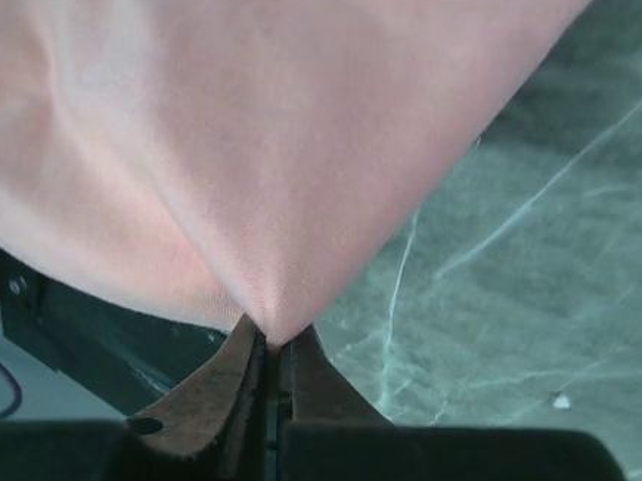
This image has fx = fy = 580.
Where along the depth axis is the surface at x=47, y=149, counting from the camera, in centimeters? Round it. 19 centimeters.
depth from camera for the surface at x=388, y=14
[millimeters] 188 millimeters.
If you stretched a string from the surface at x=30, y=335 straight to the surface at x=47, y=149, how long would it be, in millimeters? 332 millimeters.
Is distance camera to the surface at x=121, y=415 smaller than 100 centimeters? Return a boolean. True
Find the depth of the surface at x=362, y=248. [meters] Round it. 0.14 meters.
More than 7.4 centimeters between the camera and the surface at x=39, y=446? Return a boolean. False
